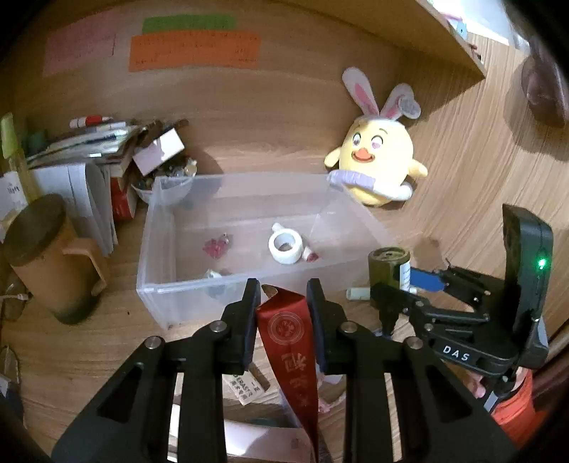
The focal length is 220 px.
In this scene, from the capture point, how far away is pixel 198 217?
295 millimetres

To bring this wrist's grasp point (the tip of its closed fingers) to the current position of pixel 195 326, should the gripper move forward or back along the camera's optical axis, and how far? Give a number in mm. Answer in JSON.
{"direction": "forward", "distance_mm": 62}

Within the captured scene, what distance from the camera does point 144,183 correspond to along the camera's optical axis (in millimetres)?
260

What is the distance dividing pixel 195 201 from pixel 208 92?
0.18 m

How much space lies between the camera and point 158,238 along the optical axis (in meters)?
0.20

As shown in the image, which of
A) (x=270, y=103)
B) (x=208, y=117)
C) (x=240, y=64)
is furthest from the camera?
(x=270, y=103)

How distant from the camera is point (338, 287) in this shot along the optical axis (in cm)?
25.0

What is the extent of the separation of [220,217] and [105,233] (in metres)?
0.17

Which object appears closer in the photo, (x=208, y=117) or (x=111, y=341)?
(x=111, y=341)

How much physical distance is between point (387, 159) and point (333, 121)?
148mm

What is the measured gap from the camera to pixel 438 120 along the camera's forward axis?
1.028ft

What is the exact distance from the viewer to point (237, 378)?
154 mm

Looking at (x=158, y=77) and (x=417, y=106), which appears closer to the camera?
(x=158, y=77)

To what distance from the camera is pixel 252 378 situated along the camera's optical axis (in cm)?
15.8

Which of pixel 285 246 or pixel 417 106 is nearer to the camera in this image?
pixel 285 246

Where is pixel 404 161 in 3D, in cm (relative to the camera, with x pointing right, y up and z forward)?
(22.1, 12.6, 34.4)

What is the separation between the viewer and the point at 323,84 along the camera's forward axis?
34.9 cm

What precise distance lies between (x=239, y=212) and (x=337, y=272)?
0.17m

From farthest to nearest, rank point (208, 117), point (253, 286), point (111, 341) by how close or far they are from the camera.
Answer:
1. point (208, 117)
2. point (111, 341)
3. point (253, 286)

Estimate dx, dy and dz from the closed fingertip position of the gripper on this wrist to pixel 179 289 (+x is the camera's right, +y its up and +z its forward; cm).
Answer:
(-7.6, -0.8, 1.2)

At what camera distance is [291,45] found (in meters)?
0.28

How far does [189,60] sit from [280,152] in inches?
9.99

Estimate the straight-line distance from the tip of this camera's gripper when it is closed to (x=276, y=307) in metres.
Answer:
0.04

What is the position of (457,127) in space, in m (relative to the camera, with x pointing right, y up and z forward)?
(0.326, 0.193, 0.280)

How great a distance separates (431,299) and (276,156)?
0.38 m

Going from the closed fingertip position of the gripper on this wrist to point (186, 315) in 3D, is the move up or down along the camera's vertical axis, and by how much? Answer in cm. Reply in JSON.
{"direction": "down", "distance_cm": 4.5}

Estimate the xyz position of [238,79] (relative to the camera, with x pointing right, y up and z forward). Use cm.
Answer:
(-7.5, 24.6, 29.1)
